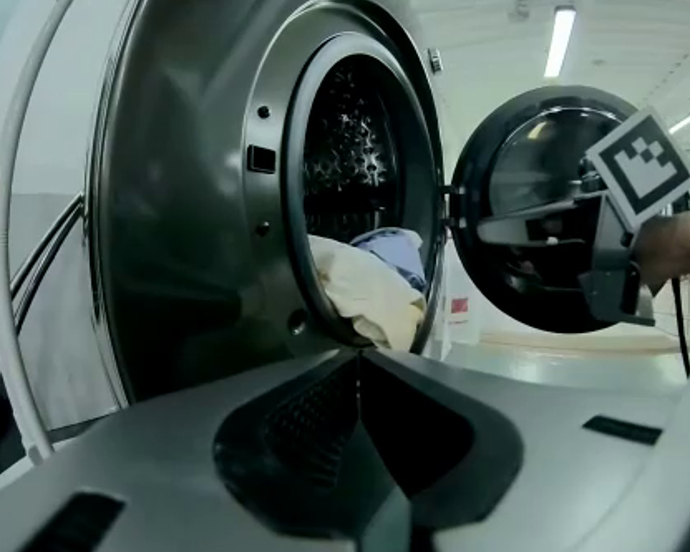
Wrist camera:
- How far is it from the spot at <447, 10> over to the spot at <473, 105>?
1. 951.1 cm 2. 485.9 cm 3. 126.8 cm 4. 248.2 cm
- 4.
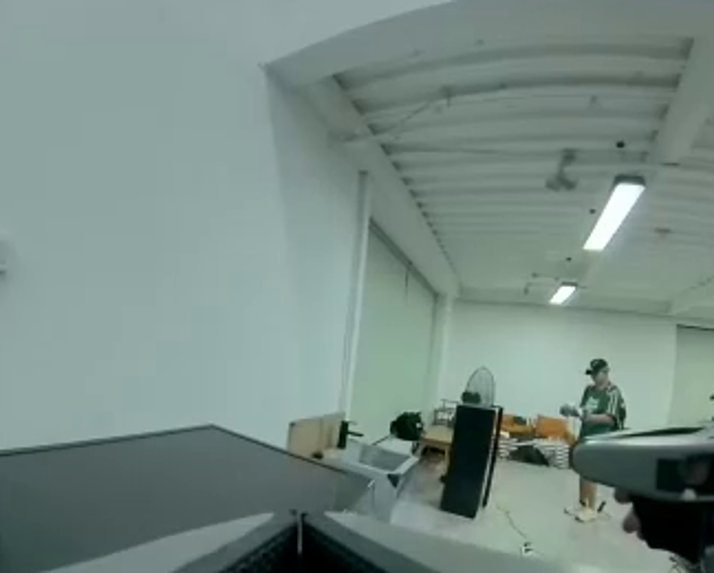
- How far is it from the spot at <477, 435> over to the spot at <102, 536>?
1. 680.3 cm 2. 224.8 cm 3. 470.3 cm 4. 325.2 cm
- 4.
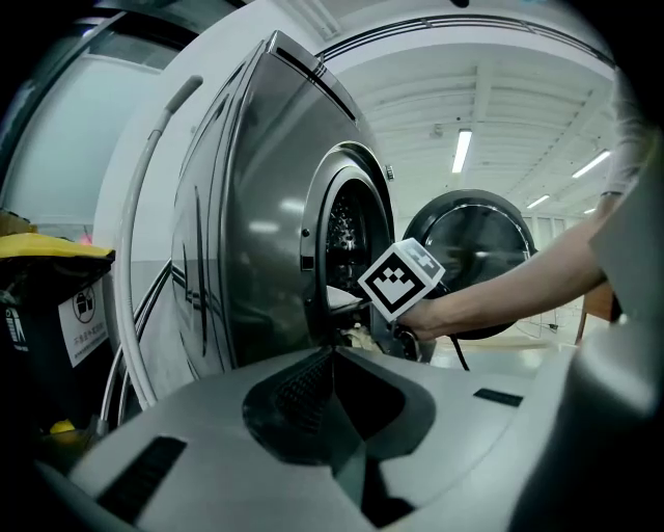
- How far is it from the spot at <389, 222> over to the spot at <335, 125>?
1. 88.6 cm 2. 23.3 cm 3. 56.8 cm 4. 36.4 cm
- 4.
